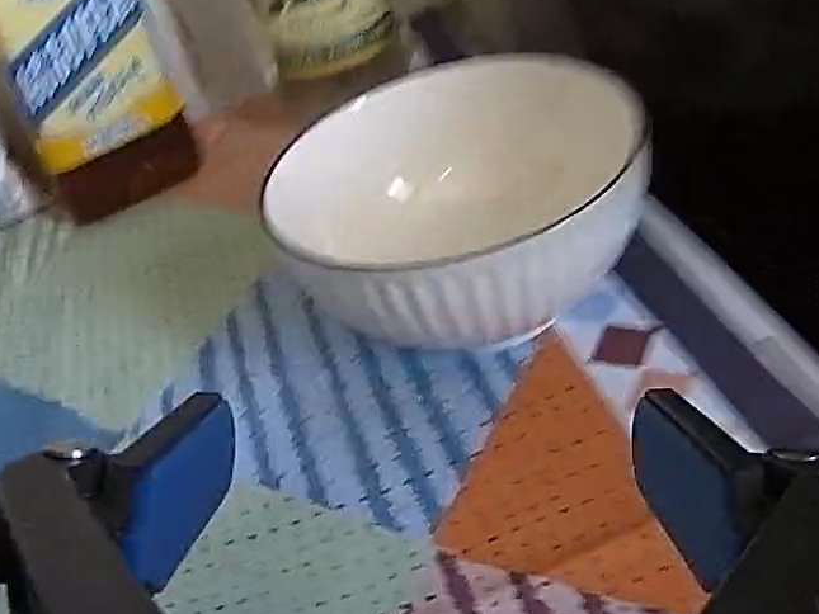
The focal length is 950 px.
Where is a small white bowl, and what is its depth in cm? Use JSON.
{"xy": [466, 199], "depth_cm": 32.6}
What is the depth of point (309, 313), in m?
0.341
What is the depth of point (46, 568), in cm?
7.1
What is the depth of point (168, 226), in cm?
42.2
